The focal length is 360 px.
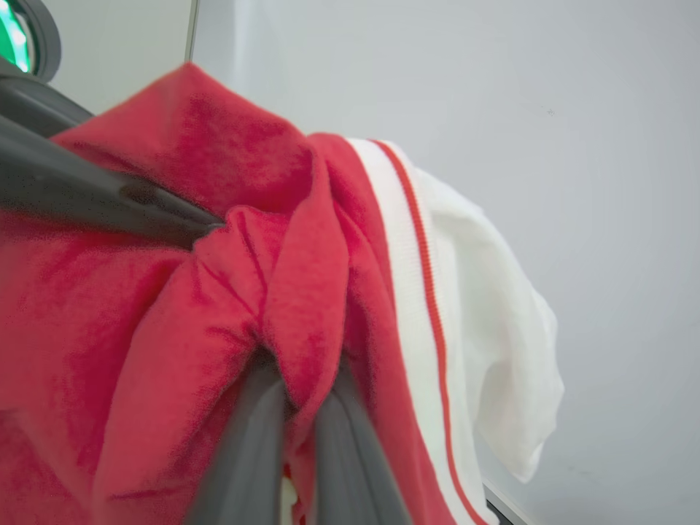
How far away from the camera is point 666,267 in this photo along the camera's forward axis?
1.206 feet

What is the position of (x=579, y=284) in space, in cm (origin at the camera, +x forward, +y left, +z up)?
(40.9, -24.6, -2.4)

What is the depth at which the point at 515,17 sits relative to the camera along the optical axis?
0.395 metres

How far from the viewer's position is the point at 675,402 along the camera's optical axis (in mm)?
387

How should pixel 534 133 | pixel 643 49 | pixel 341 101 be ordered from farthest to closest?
1. pixel 341 101
2. pixel 534 133
3. pixel 643 49

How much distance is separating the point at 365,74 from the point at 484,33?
0.157 meters

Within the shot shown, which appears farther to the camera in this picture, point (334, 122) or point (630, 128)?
point (334, 122)

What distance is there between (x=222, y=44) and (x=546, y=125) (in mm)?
528

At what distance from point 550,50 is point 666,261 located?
23.5 cm

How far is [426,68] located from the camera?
46.1 centimetres

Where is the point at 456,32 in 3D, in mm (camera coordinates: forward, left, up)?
(434, -119, 261)

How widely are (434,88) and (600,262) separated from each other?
0.271 metres

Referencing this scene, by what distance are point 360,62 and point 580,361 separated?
1.534ft

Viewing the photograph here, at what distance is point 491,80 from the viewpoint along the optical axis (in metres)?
0.423

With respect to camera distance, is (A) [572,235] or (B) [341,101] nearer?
(A) [572,235]

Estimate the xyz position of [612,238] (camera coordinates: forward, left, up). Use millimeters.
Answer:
(387, -263, 24)

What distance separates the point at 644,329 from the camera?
388 millimetres

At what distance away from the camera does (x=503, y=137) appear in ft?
1.396

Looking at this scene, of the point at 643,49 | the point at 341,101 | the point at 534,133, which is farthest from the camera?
the point at 341,101

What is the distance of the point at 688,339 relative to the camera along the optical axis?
1.217ft

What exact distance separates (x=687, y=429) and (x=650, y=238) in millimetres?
212

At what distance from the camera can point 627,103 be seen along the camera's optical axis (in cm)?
35.9

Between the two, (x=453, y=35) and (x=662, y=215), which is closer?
(x=662, y=215)
